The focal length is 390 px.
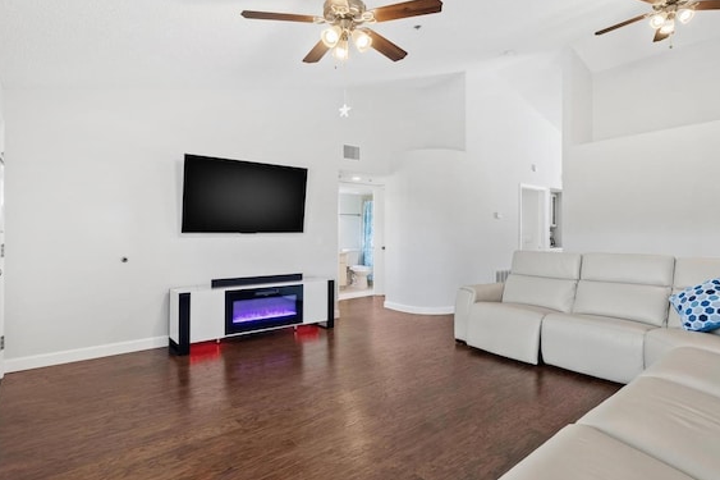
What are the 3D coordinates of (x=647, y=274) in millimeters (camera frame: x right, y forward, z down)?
(2484, 3234, 296)

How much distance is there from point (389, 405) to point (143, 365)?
2319 mm

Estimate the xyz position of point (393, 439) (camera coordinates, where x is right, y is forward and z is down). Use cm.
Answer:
(20, 226, 115)

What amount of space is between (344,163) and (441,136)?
67.5 inches

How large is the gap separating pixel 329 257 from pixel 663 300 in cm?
370

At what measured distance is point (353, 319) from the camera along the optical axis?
5.26 metres

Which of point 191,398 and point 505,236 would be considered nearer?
point 191,398

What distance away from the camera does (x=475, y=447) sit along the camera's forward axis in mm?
2151

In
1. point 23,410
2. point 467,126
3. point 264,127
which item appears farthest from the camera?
point 467,126

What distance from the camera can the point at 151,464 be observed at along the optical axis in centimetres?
209

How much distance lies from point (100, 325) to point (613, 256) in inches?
193

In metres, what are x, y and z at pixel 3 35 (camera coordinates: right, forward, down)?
(-2.34, 2.59, -1.35)

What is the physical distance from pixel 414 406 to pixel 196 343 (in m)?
2.59

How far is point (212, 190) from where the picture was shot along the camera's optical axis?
4256 millimetres

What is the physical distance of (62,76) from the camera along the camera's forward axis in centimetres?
333

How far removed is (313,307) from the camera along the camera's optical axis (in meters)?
4.77

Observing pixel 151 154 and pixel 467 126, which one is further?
pixel 467 126

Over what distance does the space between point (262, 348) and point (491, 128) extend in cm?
477

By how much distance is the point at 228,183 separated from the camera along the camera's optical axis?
436cm

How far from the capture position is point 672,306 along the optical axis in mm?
2992

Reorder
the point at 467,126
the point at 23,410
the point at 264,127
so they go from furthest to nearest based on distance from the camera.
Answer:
the point at 467,126 > the point at 264,127 > the point at 23,410

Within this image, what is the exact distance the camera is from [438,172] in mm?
5592

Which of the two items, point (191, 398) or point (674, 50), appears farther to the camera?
point (674, 50)
